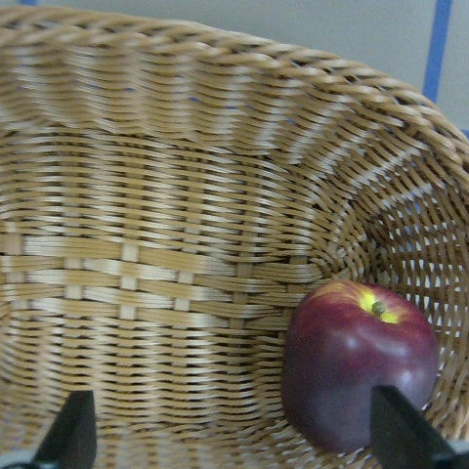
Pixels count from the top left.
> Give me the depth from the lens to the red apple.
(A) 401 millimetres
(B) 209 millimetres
B
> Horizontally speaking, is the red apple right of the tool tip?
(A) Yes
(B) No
A
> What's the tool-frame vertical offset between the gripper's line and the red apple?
Up: 5 millimetres.
